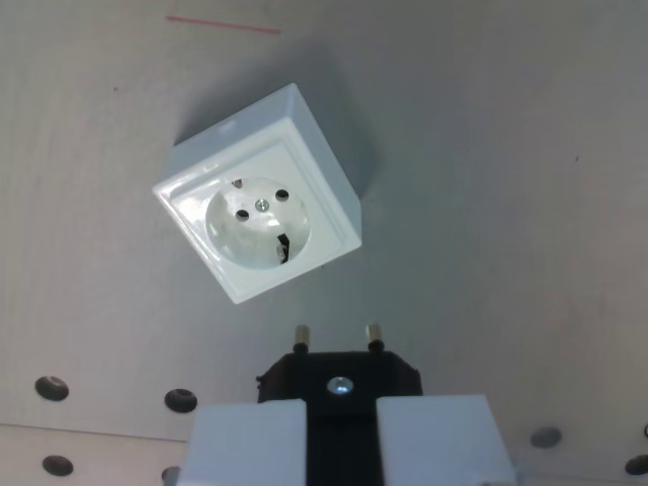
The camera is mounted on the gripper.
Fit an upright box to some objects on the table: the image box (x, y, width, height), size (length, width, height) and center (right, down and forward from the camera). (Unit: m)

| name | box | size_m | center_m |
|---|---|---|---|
| white power socket | [154, 84, 207, 219] | [0.061, 0.061, 0.052] | [-0.024, -0.023, 0.257] |

